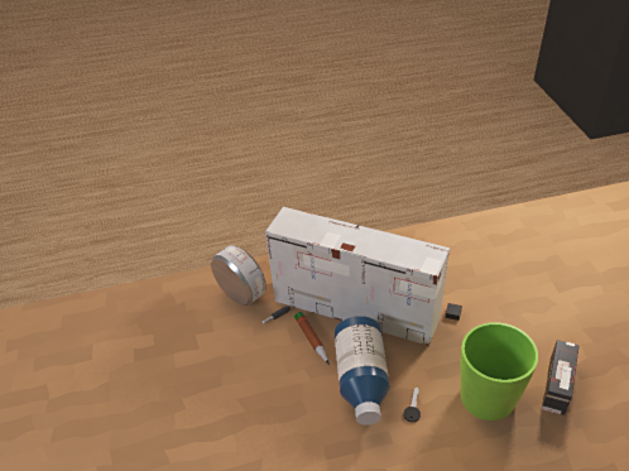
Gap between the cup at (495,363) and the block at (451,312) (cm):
9.5 cm
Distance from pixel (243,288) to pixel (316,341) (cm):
12.7 cm
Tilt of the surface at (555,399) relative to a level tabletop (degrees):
89°
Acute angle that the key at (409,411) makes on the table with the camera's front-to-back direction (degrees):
9°
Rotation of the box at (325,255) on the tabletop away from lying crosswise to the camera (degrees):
24°
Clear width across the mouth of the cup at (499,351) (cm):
8.3 cm
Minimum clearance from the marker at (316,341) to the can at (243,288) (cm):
5.6 cm
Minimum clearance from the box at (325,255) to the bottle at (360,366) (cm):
2.1 cm
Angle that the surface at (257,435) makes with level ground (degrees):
0°
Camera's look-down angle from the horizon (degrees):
42°
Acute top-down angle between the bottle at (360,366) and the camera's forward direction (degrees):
0°
